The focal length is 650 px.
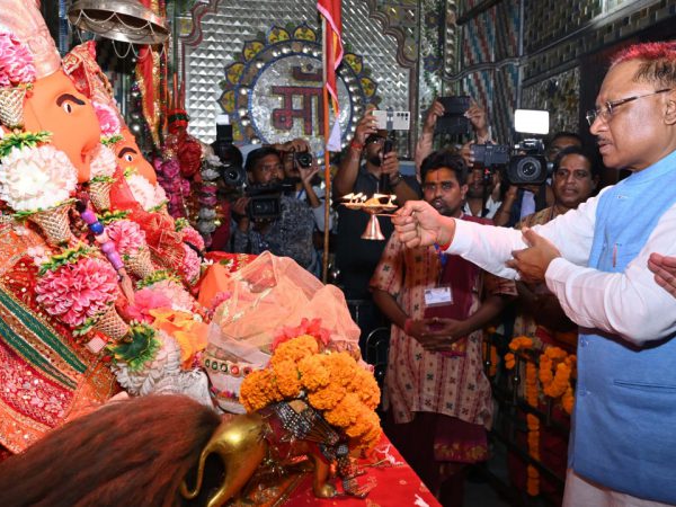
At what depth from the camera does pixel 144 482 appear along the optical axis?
2.87 feet

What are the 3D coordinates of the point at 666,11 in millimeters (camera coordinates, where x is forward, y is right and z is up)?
(4902, 2498, 1838)

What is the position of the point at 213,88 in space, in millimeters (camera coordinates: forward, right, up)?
(8324, -1582, 2100)

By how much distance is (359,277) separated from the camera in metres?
5.20

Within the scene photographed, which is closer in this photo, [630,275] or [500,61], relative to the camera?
[630,275]

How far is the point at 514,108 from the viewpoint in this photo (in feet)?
24.8

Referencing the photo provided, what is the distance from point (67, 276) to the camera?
1.88 metres

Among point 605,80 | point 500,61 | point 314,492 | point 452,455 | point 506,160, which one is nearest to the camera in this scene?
point 314,492

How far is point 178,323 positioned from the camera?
6.92 ft

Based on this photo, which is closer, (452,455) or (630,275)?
(630,275)

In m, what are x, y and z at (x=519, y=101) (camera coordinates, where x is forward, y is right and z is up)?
(7.52, 2.11, 1.76)

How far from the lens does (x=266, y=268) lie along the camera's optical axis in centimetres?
232

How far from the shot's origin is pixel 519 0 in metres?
7.52

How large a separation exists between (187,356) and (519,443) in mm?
2962

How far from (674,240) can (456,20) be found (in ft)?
24.9

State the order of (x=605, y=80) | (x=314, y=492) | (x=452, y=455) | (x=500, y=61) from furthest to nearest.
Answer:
(x=500, y=61)
(x=452, y=455)
(x=605, y=80)
(x=314, y=492)

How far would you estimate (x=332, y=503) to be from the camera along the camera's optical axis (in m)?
1.66

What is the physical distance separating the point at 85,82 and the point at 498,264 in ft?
5.89

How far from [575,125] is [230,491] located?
5.75 metres

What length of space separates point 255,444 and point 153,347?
0.71 meters

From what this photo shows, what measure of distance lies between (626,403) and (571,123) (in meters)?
4.70

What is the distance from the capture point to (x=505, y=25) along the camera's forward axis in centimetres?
781
